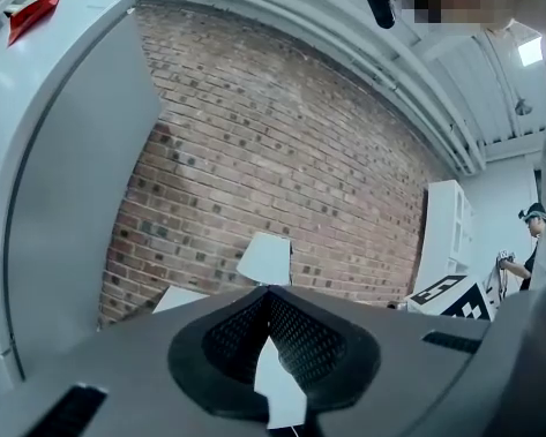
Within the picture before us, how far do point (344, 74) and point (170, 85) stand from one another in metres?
1.233

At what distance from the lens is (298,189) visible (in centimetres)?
90.2

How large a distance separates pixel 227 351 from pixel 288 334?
3.4cm

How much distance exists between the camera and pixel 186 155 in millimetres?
708

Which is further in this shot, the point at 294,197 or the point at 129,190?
the point at 294,197

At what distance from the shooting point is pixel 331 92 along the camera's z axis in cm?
99.3

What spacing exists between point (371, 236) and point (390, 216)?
265 mm

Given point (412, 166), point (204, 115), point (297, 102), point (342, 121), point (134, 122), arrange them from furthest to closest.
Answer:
point (412, 166) > point (342, 121) > point (297, 102) > point (204, 115) > point (134, 122)

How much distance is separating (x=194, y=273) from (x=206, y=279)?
0.059 meters

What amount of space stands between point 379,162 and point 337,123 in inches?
16.84

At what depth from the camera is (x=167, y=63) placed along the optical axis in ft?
2.091

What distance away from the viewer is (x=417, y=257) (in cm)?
132.5

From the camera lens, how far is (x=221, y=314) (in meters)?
0.073

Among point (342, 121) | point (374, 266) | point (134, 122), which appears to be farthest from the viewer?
point (374, 266)

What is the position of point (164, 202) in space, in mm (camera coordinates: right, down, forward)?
(-474, -65, 682)

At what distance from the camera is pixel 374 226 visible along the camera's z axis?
1.107 m

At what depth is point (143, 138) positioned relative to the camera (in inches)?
21.88

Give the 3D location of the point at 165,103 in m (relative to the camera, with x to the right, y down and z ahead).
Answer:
(-0.521, -0.560, 0.657)

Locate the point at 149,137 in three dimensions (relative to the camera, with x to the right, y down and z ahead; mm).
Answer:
(-567, -366, 643)

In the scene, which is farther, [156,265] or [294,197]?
[294,197]

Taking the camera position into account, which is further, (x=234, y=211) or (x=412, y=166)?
(x=412, y=166)

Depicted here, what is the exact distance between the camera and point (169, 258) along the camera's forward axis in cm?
69.3

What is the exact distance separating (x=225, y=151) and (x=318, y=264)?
0.765 metres
